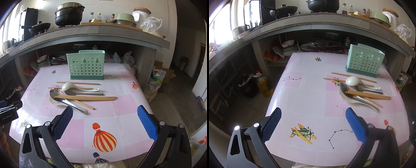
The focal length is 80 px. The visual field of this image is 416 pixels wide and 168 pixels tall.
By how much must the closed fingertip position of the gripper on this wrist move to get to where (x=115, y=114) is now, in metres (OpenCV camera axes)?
(0.029, 0.060, 0.117)

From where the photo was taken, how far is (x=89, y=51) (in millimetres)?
377

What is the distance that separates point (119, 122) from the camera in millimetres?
221

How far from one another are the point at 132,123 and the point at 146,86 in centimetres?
65.0

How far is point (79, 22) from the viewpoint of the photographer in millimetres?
565

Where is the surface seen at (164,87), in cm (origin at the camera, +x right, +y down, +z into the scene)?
(92.5, 4.7, 101.8)

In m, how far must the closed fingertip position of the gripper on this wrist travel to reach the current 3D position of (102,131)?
0.114

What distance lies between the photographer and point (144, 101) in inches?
11.68

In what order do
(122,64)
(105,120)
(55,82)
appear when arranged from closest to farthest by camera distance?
(105,120), (55,82), (122,64)

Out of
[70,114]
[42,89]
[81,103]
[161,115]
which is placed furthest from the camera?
[161,115]

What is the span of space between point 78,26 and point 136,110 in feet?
1.809

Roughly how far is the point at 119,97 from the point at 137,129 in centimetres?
14.9

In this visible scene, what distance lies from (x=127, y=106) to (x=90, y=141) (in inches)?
6.79

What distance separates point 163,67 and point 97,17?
137.7 cm

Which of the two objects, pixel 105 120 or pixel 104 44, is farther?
pixel 104 44

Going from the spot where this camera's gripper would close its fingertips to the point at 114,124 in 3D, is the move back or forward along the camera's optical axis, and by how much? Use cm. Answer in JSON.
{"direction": "forward", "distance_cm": 8.6}

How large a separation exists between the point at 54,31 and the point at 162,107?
54.95 inches

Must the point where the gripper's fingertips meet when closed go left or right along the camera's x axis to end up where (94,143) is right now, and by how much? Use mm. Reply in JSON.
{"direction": "left", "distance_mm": 30}

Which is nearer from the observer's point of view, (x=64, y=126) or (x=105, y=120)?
(x=64, y=126)

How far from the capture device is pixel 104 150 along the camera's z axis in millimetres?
146

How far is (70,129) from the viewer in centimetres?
18.7

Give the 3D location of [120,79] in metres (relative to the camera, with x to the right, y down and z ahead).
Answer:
(0.077, -0.028, 0.422)

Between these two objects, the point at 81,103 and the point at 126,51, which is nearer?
the point at 81,103

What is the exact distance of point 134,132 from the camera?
0.624 ft

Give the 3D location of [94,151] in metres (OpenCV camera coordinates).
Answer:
(-0.028, 0.165, 0.144)

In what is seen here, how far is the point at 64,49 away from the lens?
0.880 meters

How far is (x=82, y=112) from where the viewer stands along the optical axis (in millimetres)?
236
